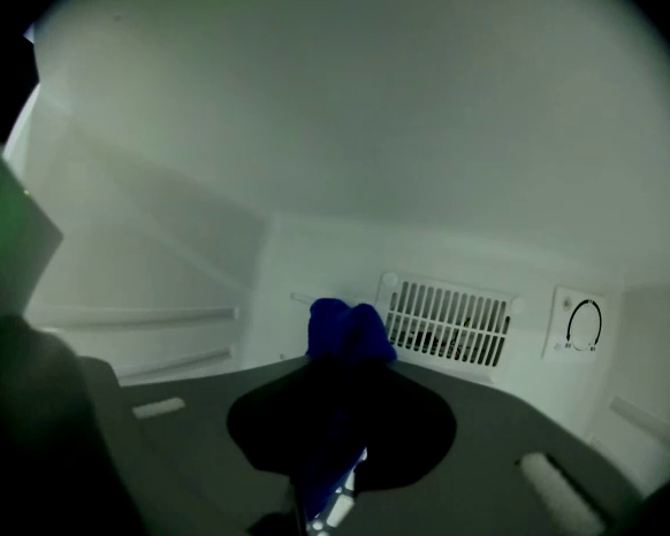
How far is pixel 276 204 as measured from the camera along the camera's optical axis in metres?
0.13

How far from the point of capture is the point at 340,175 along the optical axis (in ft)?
0.27

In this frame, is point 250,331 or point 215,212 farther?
point 250,331

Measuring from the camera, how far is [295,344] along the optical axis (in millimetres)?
142

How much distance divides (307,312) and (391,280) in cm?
7.3

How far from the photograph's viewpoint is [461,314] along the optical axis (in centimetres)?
9.8

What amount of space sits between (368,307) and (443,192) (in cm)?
7.6

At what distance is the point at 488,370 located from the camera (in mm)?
83

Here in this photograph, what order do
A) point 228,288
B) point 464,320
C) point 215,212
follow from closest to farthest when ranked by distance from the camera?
point 464,320 → point 215,212 → point 228,288

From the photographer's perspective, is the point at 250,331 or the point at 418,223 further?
the point at 250,331

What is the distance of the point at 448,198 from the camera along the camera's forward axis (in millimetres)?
72

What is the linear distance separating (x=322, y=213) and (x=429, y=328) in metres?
0.11

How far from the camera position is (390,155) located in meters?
0.06

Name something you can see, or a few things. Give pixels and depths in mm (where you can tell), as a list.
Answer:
- slotted white vent grille (448, 321): 101 mm
- bunched dark blue cloth (347, 329): 102 mm
- round temperature dial (583, 323)

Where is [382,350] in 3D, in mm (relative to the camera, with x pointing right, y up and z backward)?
(28, -50, -97)

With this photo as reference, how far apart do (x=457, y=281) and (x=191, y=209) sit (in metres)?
0.19

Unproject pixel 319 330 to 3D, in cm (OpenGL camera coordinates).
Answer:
(-1.1, -4.3, -11.5)

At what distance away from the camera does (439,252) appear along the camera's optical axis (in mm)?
107
